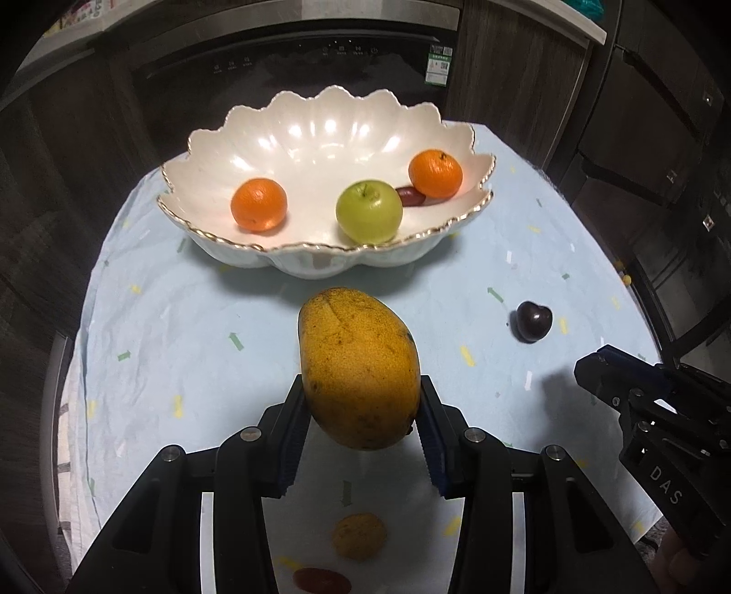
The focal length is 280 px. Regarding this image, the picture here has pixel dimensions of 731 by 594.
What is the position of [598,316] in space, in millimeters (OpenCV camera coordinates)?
(216, 6, 191)

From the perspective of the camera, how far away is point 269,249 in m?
0.132

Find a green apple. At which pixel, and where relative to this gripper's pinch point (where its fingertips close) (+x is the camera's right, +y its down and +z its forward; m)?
(369,211), offset (0.005, -0.100, 0.049)

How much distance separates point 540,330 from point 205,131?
1.150 feet

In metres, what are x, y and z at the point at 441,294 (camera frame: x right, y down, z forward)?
(0.058, -0.012, 0.199)

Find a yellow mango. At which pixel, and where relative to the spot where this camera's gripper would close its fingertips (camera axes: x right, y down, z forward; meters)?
(361,361), offset (0.000, -0.017, -0.033)

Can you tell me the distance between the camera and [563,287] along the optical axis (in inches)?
8.12

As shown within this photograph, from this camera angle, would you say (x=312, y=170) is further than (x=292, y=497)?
Yes

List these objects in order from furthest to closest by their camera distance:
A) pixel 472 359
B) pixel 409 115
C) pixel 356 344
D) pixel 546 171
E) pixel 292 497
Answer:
pixel 546 171 → pixel 409 115 → pixel 472 359 → pixel 292 497 → pixel 356 344

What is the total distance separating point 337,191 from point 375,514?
0.840 ft

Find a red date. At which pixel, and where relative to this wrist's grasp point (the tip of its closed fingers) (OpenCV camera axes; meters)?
(411, 198), offset (0.044, -0.132, 0.098)

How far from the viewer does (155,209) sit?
0.239m

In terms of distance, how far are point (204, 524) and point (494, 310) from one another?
24.3 centimetres

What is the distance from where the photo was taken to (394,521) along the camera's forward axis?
0.121m

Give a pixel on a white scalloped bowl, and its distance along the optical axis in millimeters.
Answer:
(315, 249), 126 millimeters

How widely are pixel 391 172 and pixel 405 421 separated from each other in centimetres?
25.2

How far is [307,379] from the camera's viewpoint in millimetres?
104

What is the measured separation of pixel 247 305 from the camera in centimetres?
18.9

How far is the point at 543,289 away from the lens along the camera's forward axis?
204mm

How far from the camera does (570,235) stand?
241 mm

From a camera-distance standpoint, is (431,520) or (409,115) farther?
(409,115)
